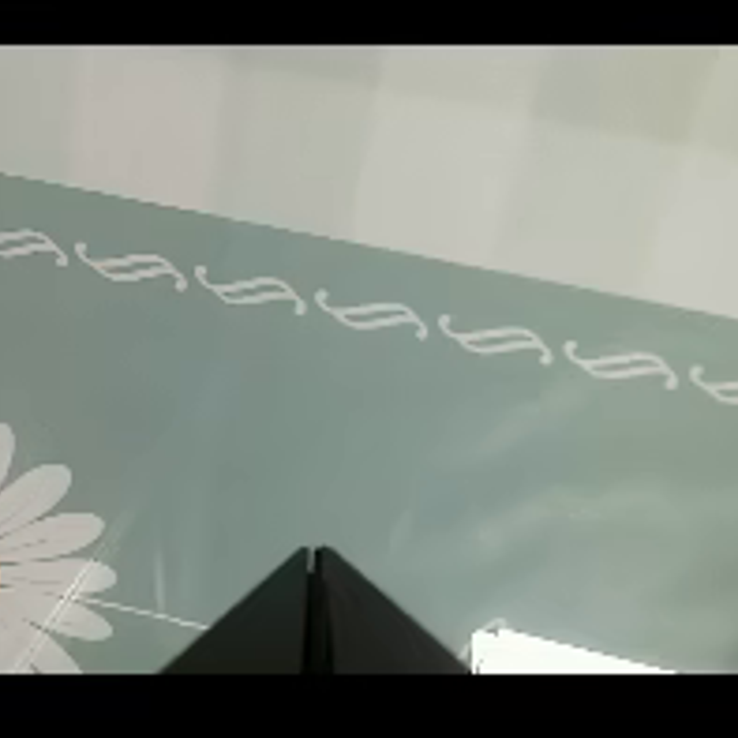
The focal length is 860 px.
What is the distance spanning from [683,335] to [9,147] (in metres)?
0.197

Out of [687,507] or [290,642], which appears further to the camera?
[687,507]

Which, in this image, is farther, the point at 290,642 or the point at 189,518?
the point at 189,518

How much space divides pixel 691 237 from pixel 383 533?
0.405 ft

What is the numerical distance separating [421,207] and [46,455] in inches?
5.60

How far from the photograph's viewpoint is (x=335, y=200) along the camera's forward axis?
9.47 inches

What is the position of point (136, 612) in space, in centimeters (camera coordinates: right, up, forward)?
(-8.0, -8.4, 28.8)

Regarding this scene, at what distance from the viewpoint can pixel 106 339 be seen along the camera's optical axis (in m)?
0.257

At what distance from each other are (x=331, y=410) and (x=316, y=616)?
0.096 metres

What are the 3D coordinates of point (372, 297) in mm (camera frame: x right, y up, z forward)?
(1, 20, 249)

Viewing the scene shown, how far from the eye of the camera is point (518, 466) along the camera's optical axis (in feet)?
0.862

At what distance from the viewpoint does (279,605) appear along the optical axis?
15.6 cm

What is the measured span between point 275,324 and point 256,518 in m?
0.066

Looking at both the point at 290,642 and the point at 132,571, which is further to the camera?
the point at 132,571

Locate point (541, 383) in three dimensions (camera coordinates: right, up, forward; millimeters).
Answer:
(50, -4, 254)

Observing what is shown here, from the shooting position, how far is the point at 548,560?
272 mm

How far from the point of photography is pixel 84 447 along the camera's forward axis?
0.269 m

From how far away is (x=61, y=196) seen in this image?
24.4 cm

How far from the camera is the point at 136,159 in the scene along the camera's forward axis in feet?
0.786

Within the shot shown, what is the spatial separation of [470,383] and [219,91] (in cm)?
10.8

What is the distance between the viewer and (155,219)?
245mm
